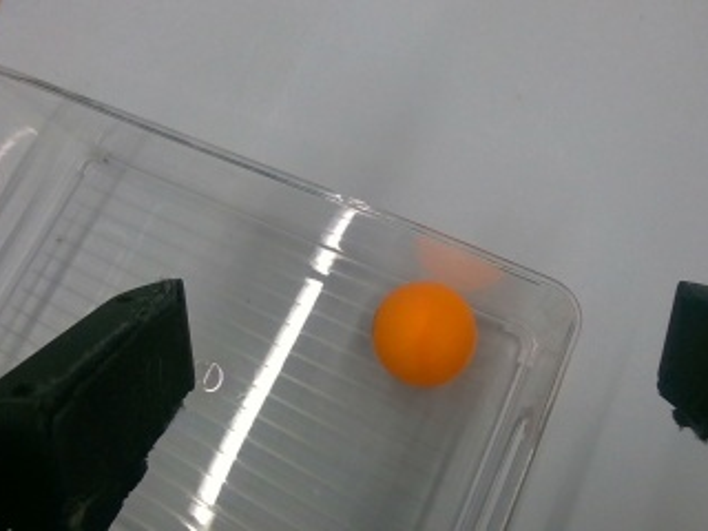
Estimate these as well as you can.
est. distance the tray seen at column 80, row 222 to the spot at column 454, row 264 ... 20.0 cm.
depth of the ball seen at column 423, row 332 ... 17.1 cm.
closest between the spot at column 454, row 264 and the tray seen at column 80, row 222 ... The spot at column 454, row 264.
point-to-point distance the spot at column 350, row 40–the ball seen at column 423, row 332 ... 17.5 cm.
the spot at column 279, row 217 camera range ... 24.2 cm.
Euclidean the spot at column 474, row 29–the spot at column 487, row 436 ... 20.1 cm.
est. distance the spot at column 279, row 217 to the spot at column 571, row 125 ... 14.9 cm.
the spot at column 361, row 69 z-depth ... 25.6 cm.
